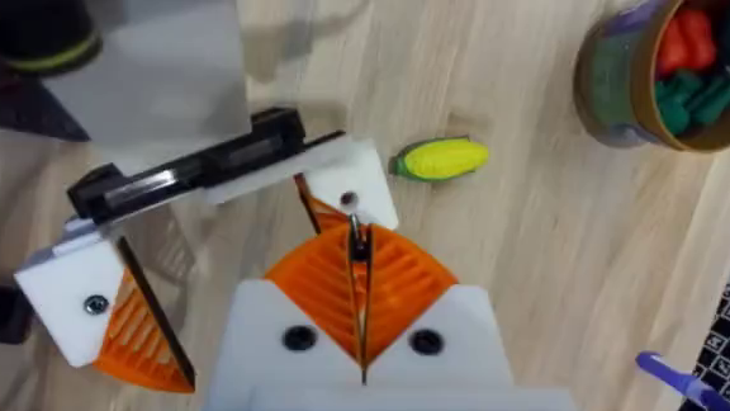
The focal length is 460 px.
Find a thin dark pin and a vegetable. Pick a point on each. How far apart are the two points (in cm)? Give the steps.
Thin dark pin: at (355, 235), depth ≈ 19.1 cm
Vegetable: at (440, 160), depth ≈ 40.6 cm
Difference in the image plane ≈ 9.6 cm
Depth difference = 40.6 − 19.1 = 21.5 cm
Straight-line distance = √(difference in the image plane² + depth difference²) = √(9.6² + 21.5²) = 23.5 cm
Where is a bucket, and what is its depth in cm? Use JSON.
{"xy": [626, 88], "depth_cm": 39.5}
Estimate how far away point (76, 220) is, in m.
0.223
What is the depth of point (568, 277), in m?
0.503
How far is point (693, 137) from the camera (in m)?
0.418
